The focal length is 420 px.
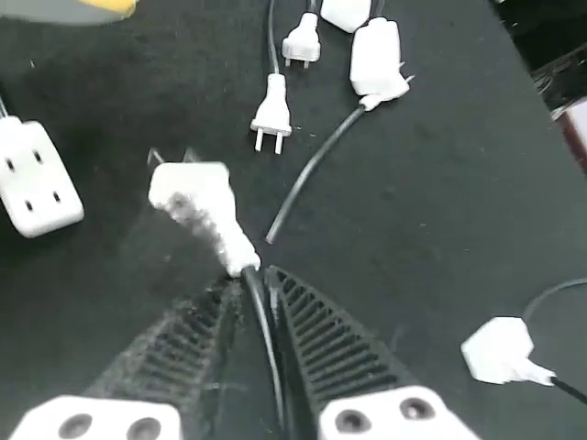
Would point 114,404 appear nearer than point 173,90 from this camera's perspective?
Yes

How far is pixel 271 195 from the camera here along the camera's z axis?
0.26 m

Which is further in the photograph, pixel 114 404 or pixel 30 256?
pixel 30 256

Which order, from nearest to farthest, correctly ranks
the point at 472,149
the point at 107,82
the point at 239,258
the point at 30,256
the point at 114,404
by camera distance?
1. the point at 114,404
2. the point at 239,258
3. the point at 30,256
4. the point at 107,82
5. the point at 472,149

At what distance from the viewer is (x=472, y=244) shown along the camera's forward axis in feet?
1.07

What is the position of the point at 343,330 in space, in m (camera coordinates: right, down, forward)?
(0.013, 0.027, 0.098)

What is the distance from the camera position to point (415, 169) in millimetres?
315

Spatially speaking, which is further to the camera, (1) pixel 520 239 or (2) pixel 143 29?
(1) pixel 520 239

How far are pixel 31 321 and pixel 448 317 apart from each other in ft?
0.86

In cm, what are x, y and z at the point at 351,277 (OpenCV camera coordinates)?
(4.2, 4.2, 27.8)

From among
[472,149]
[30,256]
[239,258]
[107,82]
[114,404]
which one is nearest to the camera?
[114,404]

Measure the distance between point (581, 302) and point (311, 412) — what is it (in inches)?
15.25

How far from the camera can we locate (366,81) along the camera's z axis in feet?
0.98

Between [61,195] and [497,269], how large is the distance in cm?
31.0

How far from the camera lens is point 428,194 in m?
0.32

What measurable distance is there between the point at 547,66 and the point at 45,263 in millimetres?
1172

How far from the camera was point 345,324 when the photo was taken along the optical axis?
0.10 meters

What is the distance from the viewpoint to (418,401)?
78 millimetres

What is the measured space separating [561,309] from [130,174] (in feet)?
1.18

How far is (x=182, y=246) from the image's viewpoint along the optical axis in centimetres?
23.5

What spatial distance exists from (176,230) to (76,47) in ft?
0.37

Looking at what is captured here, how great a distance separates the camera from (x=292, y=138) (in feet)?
0.90

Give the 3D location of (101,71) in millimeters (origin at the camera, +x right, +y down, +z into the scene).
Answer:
(-103, -79, 230)
